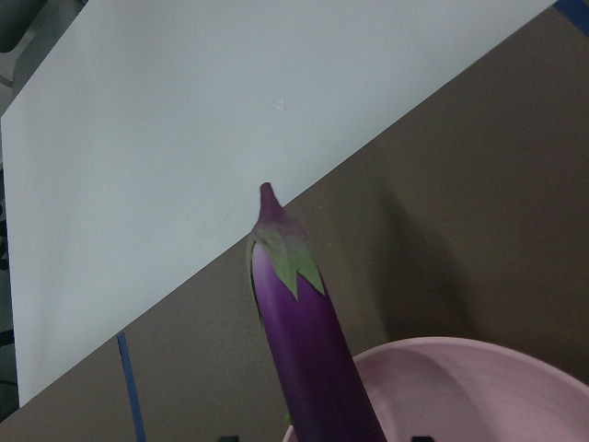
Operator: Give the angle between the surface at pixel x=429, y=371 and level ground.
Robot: ~34°
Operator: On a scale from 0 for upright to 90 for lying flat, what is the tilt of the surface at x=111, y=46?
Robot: ~88°
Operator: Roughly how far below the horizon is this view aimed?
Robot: ~51°
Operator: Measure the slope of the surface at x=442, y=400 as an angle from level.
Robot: ~13°
